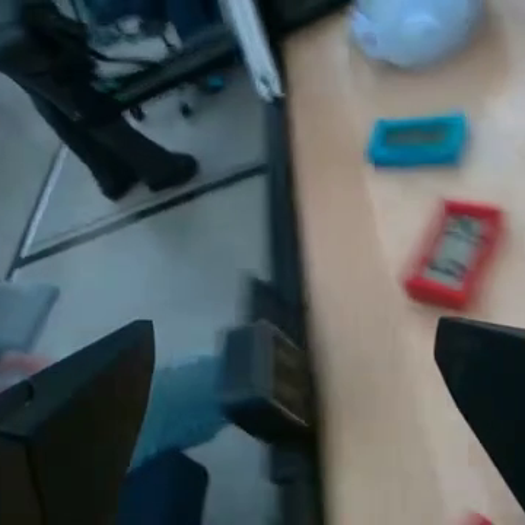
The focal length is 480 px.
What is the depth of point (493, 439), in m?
0.087
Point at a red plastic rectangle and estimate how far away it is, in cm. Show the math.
Position in the image: (430, 292)
Edge pixels: (426, 240), (485, 266)
Size in the image = sqrt((485 - 426)**2 + (266 - 240)**2) = 64 px
Real size ~ 3.3 cm
Depth = focal length * real size / size in the image = 480 * 3.3 / 64 = 24.8 cm
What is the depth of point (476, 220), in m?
0.265
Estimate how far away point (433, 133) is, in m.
0.322
